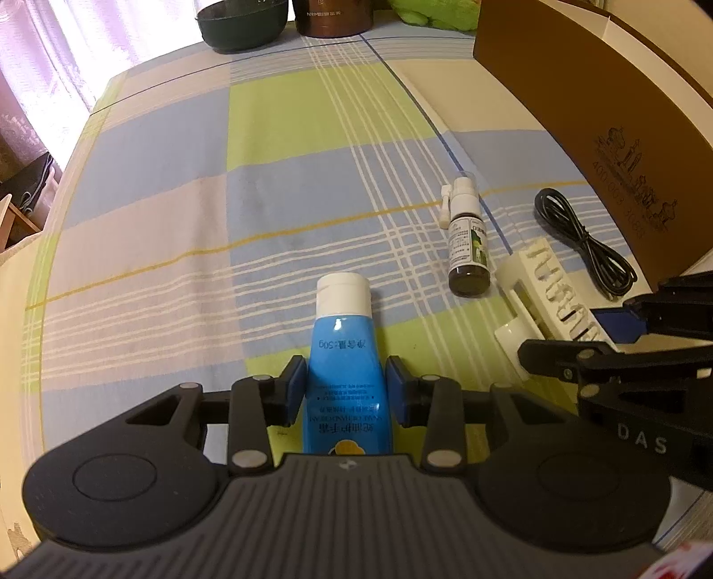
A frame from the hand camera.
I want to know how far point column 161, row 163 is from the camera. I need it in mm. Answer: about 245 mm
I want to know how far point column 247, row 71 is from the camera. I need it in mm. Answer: about 312 mm
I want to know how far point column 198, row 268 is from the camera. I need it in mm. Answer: about 198 mm
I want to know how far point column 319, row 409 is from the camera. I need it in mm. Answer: about 134 mm
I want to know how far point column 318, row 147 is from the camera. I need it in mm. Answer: about 245 mm
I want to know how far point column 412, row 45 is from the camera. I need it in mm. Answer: about 335 mm
